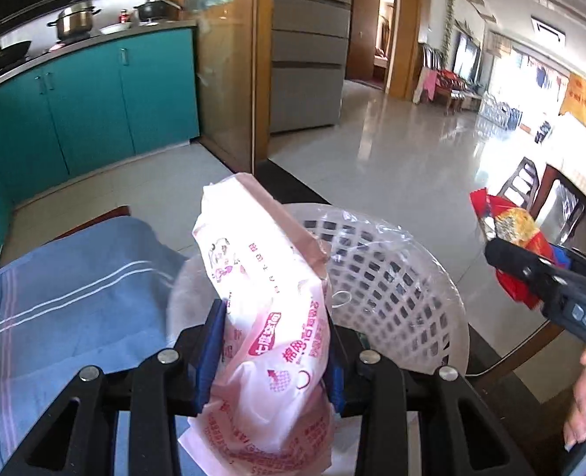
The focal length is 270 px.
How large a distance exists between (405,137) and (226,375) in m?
2.434

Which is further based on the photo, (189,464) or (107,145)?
(107,145)

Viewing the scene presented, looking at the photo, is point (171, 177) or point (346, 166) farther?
point (346, 166)

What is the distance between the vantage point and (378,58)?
4.085m

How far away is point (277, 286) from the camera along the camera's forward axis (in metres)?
0.102

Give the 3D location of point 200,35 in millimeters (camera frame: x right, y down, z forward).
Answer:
(-473, -1112, 1098)

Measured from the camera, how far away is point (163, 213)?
1045mm

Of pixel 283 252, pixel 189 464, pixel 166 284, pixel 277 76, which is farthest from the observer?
pixel 277 76

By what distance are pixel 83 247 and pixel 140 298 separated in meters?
0.139

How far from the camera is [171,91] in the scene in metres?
1.243

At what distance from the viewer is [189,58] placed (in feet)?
3.870

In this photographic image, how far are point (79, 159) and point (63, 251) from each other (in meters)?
1.287

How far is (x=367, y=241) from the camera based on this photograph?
0.329 meters

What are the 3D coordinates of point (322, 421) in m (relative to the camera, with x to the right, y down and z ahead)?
(0.013, 0.068, 0.083)

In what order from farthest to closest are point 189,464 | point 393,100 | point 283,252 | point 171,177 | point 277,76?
point 393,100, point 277,76, point 171,177, point 189,464, point 283,252

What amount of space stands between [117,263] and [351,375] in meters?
0.303

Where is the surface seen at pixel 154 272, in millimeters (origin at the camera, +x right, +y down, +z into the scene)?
(-158, 40, 278)

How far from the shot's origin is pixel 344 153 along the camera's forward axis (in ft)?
5.447

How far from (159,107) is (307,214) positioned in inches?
55.15

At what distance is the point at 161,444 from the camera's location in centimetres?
4.0

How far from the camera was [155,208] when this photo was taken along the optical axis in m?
1.064

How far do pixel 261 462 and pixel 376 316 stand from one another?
0.309m

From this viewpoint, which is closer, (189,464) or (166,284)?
(189,464)
